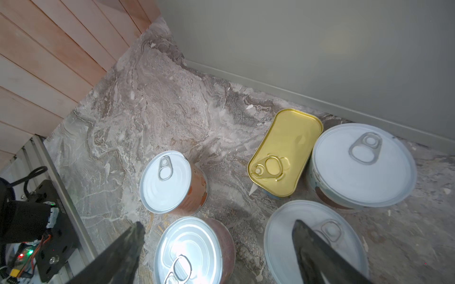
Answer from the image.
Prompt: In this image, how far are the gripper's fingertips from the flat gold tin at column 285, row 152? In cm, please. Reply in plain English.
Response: Approximately 12.7cm.

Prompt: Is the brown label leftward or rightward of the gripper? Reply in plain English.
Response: My answer: right.

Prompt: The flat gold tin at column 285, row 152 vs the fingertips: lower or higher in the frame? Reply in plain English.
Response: In the frame, the flat gold tin at column 285, row 152 appears higher than the fingertips.

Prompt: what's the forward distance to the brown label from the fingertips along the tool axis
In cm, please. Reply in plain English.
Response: 4.2cm from the fingertips.

